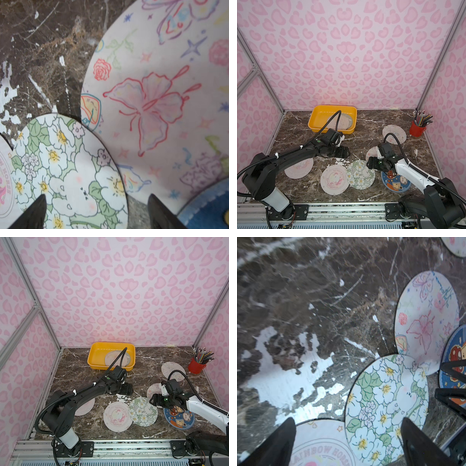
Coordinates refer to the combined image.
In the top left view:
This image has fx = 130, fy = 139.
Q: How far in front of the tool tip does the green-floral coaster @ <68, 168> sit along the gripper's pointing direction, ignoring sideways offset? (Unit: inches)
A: approx. 1.9 inches
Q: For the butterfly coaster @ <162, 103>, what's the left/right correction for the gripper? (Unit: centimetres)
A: right: 5.0 centimetres
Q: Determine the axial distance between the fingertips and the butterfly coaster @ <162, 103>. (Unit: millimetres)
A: approx. 38 millimetres
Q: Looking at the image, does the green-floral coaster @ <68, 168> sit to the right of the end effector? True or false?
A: false
